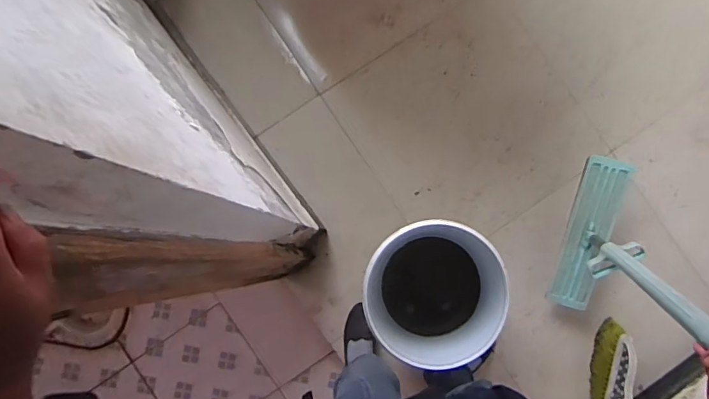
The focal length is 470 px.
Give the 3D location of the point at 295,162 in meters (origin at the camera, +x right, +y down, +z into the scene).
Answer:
(-0.152, -0.096, 1.322)

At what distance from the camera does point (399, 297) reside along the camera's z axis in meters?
1.25

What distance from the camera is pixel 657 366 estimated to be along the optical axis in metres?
1.14

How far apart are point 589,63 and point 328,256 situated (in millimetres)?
908

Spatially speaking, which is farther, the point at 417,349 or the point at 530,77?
the point at 530,77

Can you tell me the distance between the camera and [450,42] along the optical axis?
133.3cm

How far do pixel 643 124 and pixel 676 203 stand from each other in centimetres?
23.9

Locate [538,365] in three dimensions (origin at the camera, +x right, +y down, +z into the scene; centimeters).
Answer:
(48.9, 44.1, 118.6)

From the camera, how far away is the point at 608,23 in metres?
1.29

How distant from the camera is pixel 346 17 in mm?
1390

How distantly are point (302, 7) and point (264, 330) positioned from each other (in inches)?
36.04

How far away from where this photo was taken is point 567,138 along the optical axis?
1237mm

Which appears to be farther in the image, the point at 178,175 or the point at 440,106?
the point at 440,106

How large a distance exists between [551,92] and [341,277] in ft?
2.53

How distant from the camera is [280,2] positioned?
1407 mm

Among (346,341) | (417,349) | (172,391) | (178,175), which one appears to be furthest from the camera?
(172,391)

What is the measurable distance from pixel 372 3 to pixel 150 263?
1.10 metres

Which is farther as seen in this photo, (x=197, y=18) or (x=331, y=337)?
(x=197, y=18)

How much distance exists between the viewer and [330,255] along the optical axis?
52.17 inches

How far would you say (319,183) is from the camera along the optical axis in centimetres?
131.2

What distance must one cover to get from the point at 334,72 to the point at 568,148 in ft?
2.24

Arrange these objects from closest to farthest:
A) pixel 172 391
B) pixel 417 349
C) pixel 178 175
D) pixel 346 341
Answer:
pixel 178 175
pixel 417 349
pixel 346 341
pixel 172 391

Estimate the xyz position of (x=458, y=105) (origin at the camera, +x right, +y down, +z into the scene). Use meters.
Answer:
(0.291, -0.260, 1.306)
